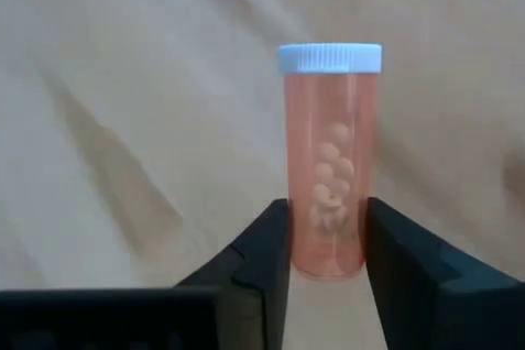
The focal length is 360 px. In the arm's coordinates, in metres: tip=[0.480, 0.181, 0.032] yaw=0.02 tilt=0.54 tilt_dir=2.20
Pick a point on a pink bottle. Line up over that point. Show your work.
Pink bottle: pixel (330, 69)
Spot straight below the gripper: (329, 213)
Error right in the picture ≈ 0.007 m
Error up in the picture ≈ 0.037 m
Picture right, in the arm's axes = (cos(yaw), sin(yaw)) = (cos(0.02), sin(0.02)) = (1.000, 0.020)
Picture up, in the arm's axes = (-sin(yaw), cos(yaw)) = (-0.020, 1.000)
Move = error right × picture right + error up × picture up = 0.007 × (1.000, 0.020) + 0.037 × (-0.020, 1.000) = (0.006, 0.037) m
New position = tip + move = (0.480, 0.181) + (0.006, 0.037) = (0.486, 0.218) m
Distance to move = √(0.006² + 0.037²) = 0.037 m
Already lined up (within 0.02 m)? 0.037 ≥ 0.02, so no
